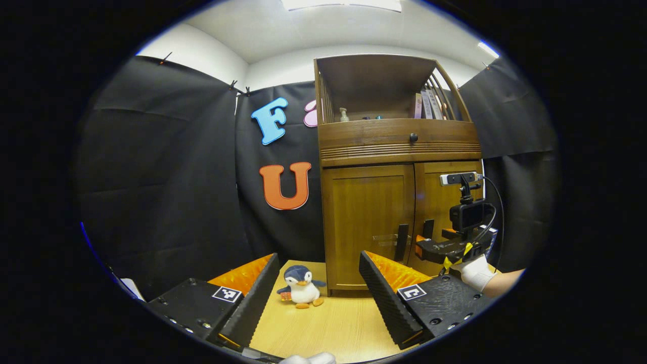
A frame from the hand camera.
<question>Is the surface at (242, 196) more than 50 cm from where the picture was taken?</question>
<answer>yes</answer>
<question>Under 100 cm from the camera, the surface at (400, 156)?</question>
<answer>yes</answer>
<question>Say the depth of the surface at (361, 172).</question>
<answer>47.1 cm</answer>
<question>which of the surface at (311, 281) and the surface at (375, 95) does the camera see from farther away</question>
<answer>the surface at (375, 95)</answer>
<question>Give the depth of the toy penguin located at (302, 287) relative to the camera.</question>
<answer>49.5 cm</answer>
<question>Looking at this photo, is the surface at (307, 75) or the surface at (445, 140) farther from where the picture was taken?</question>
<answer>the surface at (307, 75)</answer>
